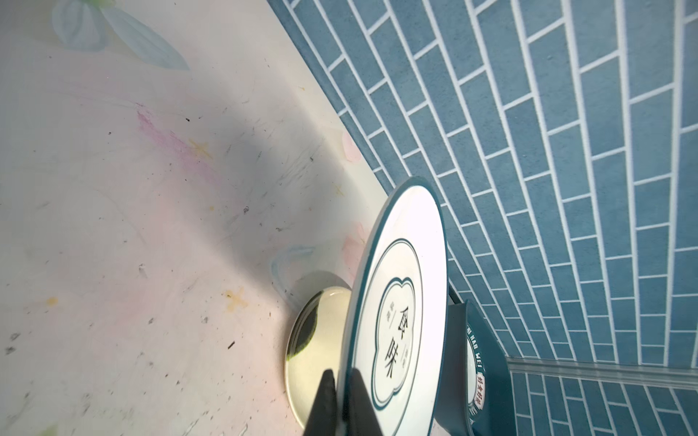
Prompt: Which one is more distant from the lens: the spot at pixel (476,182) or the spot at pixel (513,296)?
(a) the spot at pixel (476,182)
(b) the spot at pixel (513,296)
Response: (b)

Prompt: Could you estimate how far the spot at pixel (226,408) is from the camera?
(a) 0.11 metres
(b) 0.20 metres
Response: (b)

Prompt: Looking at this photo, what's the depth of the spot at pixel (231,297)?
(a) 0.23 metres
(b) 0.09 metres
(c) 0.36 metres
(d) 0.14 metres
Response: (a)

Prompt: From the camera's point of view, which is nearer: the spot at pixel (373,307) or the spot at pixel (67,126)?
(a) the spot at pixel (67,126)
(b) the spot at pixel (373,307)
Response: (b)

Prompt: Q: distance between the spot at pixel (513,296) and the spot at pixel (226,408)?
(a) 1.37 metres
(b) 0.67 metres
(c) 0.16 metres
(d) 0.33 metres
Response: (b)

Prompt: Depth estimate for the spot at pixel (210,20), please.
(a) 0.27 metres
(b) 1.21 metres
(c) 0.57 metres
Response: (a)

